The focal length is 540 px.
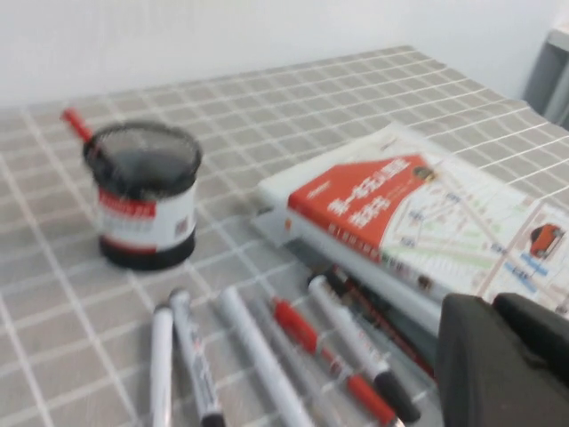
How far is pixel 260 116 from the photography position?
0.680 meters

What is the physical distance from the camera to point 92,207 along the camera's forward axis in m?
0.507

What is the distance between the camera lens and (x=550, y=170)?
668mm

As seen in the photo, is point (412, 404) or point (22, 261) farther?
point (22, 261)

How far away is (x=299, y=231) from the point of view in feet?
1.645

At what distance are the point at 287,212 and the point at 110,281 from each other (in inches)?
6.52

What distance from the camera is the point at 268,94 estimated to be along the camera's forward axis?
0.727m

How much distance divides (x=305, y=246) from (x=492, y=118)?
0.409 metres

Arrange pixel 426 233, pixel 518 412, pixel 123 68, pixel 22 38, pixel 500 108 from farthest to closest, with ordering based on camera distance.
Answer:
pixel 500 108
pixel 123 68
pixel 22 38
pixel 426 233
pixel 518 412

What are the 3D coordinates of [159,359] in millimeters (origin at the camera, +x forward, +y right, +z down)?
(376, -83, 97)

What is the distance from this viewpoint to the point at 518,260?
16.99 inches

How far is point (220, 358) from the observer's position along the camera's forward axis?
39.8cm

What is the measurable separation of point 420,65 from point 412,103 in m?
0.142

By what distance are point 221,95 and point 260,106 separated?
55 millimetres

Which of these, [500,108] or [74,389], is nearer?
[74,389]

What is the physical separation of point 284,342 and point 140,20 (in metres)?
0.458

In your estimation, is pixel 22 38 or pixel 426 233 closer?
pixel 426 233

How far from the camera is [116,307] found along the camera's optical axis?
1.385 ft

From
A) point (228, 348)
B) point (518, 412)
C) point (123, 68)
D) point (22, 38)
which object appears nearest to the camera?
point (518, 412)

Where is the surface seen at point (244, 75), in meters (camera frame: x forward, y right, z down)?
(0.761, -0.049, -0.205)

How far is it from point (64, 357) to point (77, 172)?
0.224 m

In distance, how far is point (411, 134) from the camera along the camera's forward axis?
0.576m

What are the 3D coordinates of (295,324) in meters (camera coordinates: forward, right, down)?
(0.419, 0.013, 0.081)
